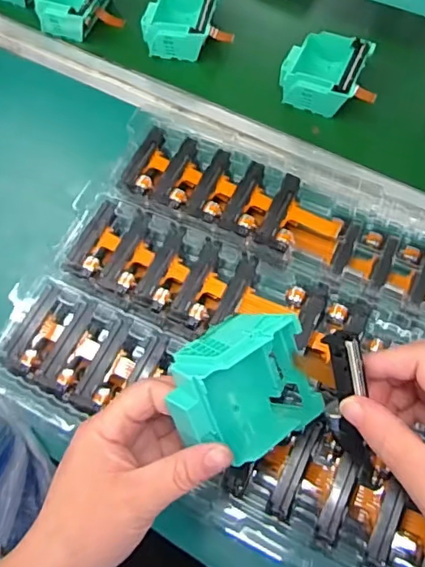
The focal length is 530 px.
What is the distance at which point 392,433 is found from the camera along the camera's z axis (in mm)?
251

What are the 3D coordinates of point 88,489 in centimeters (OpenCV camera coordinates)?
(-6.3, 10.6, 29.4)

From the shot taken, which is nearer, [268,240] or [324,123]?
[268,240]

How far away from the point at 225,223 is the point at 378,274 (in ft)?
0.429

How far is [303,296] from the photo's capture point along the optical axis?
0.396m

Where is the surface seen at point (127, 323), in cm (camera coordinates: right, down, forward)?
(-6.3, 2.9, 41.4)

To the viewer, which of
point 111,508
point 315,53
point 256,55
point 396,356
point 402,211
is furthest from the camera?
point 256,55

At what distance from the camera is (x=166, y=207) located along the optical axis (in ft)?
1.459

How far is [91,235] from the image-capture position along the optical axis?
0.448 m

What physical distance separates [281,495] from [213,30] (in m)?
0.460

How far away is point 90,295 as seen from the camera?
0.429 meters

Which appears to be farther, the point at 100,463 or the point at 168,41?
the point at 168,41

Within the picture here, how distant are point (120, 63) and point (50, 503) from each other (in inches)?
18.77

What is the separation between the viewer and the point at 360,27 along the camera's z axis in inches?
22.07

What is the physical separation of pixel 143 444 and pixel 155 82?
389 mm

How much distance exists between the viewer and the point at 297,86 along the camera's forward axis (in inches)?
19.25

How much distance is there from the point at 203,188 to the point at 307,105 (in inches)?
6.02

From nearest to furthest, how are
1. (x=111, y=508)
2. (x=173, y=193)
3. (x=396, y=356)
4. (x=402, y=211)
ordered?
1. (x=396, y=356)
2. (x=111, y=508)
3. (x=402, y=211)
4. (x=173, y=193)

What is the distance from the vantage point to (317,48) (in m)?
0.509

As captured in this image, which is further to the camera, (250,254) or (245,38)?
(245,38)

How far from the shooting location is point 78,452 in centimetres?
30.5

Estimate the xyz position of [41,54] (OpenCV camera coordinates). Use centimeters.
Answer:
(-18.8, -25.6, 58.8)

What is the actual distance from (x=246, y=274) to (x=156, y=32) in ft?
0.989
